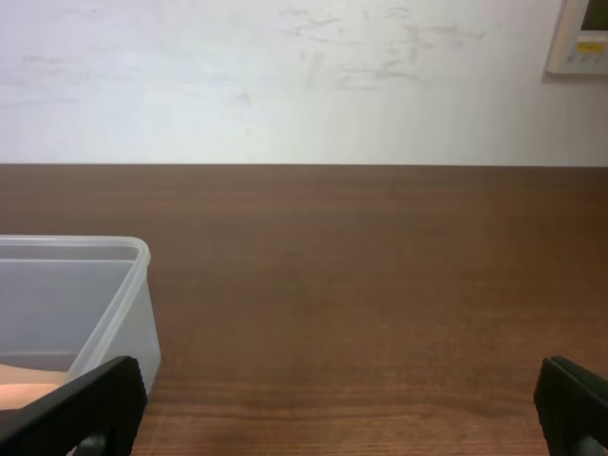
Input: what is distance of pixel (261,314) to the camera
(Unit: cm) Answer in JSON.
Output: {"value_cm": 35.5}
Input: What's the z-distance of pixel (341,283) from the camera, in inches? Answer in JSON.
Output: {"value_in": 15.2}
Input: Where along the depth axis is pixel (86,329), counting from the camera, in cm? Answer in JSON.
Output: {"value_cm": 30.9}
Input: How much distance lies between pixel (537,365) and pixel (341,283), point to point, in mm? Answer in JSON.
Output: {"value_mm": 175}
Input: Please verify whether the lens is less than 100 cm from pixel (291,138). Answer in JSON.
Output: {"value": true}
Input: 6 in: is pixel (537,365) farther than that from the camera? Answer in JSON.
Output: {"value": true}
